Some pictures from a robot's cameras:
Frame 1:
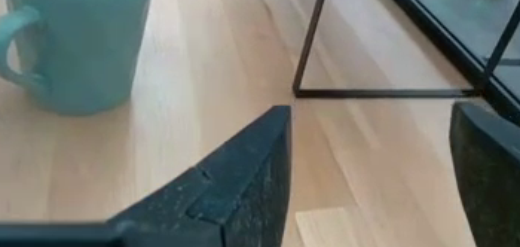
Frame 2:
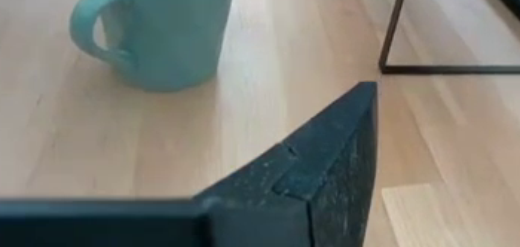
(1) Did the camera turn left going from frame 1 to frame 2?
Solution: Yes
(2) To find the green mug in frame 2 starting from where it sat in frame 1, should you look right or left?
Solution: Right
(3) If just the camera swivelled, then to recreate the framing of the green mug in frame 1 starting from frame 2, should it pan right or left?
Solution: Right
